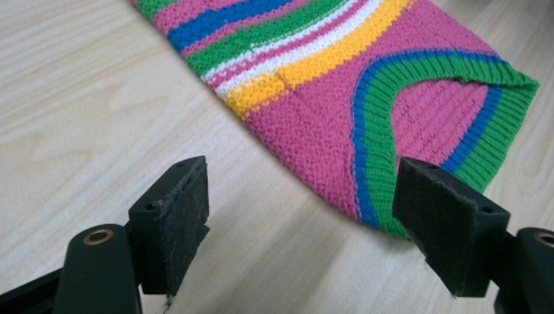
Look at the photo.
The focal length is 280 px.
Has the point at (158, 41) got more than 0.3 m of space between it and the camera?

no

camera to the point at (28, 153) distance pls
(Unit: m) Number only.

0.120

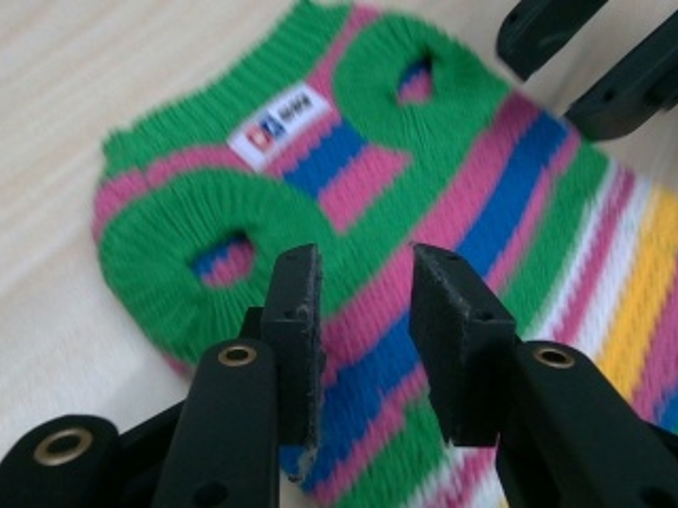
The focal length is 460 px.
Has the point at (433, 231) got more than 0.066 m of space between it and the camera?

yes

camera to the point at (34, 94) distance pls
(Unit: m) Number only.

0.157

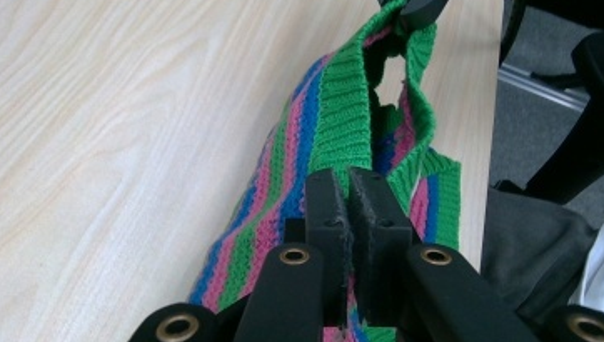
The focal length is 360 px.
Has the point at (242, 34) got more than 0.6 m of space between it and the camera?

no

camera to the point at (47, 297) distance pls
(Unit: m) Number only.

0.187

